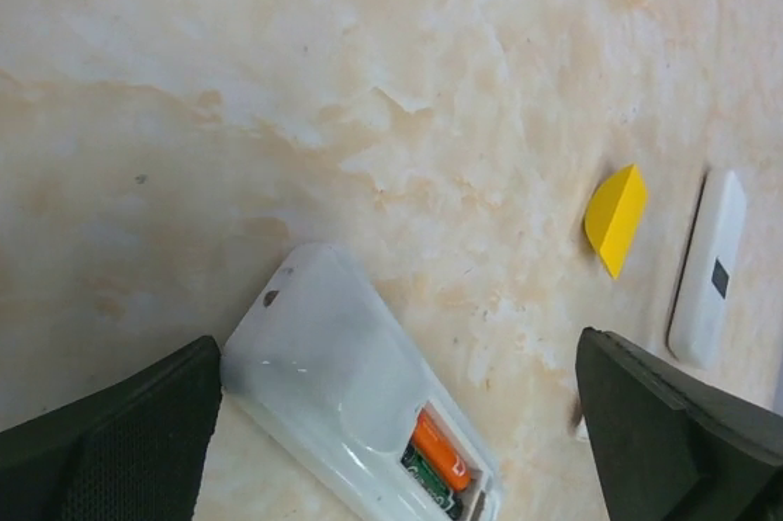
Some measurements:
<question>Please say distance from gripper finger tip until the yellow block. Measure in mm. Digits only.</question>
<answer>179</answer>
<question>Determine whether the orange battery is within 80 millimeters of the end-effector fingertips.</question>
<answer>Yes</answer>
